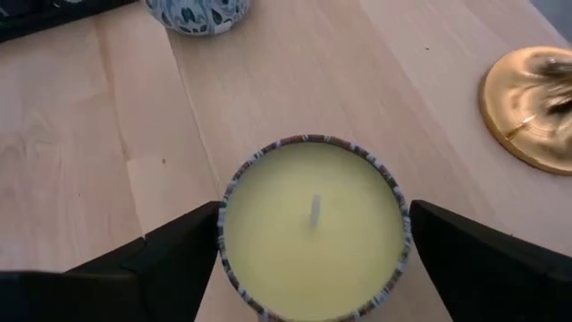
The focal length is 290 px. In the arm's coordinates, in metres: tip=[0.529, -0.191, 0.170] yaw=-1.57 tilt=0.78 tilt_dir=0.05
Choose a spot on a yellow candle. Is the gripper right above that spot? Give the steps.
Yellow candle: pixel (312, 227)
Where the gripper would land: (315, 212)
Offset right in the picture ≈ -0.002 m
Offset up in the picture ≈ -0.009 m
Picture right, in the arm's axes = (cos(yaw), sin(yaw)) = (cos(-1.57), sin(-1.57)) = (0.001, -1.000)
Picture up, in the arm's axes = (-sin(yaw), cos(yaw)) = (1.000, 0.001)
Move = offset right × picture right + offset up × picture up = -0.002 × (0.001, -1.000) + (-0.009) × (1.000, 0.001) = (-0.009, 0.002) m
Target = tip + move = (0.529, -0.191) + (-0.009, 0.002) = (0.520, -0.189) m
Length of the move = √((-0.009)² + 0.002²) = 0.009 m
Lined up (within 0.02 m)? 0.009 < 0.02, so yes
